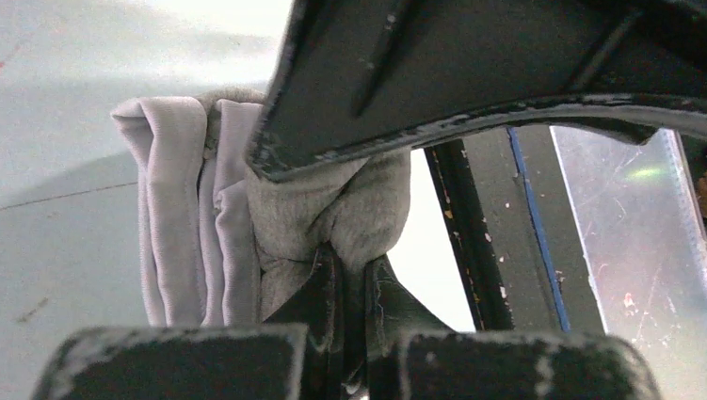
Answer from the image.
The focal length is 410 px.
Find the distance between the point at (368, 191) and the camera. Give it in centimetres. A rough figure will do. The point at (368, 191) sits about 13 cm away.
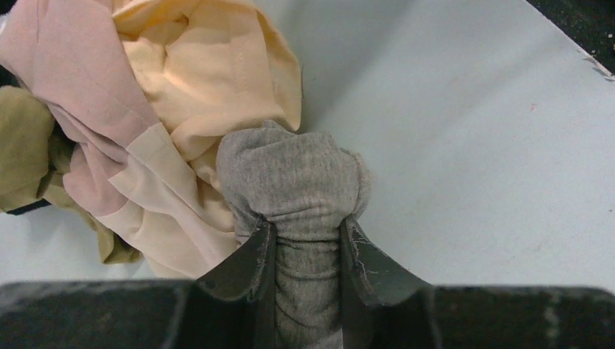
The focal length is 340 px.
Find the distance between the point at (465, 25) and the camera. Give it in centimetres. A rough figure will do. The point at (465, 25) sits about 10 cm away.
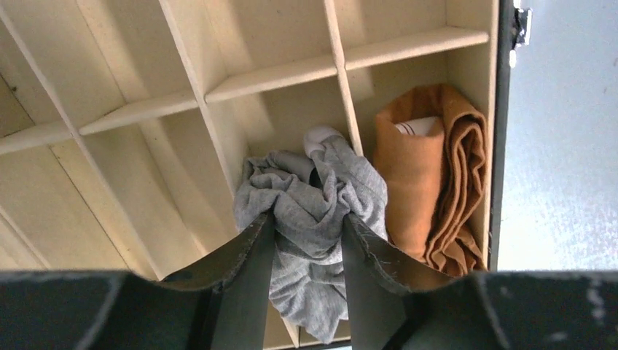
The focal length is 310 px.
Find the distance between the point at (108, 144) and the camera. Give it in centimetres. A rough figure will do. The point at (108, 144) sits about 15 cm away.
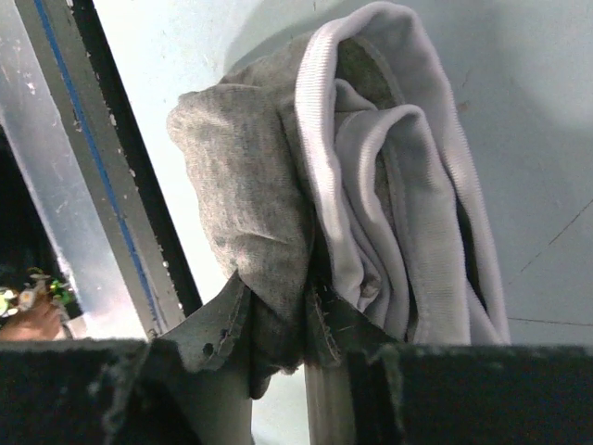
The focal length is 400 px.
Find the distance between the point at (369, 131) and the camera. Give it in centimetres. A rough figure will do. The point at (369, 131) sits about 9 cm away.
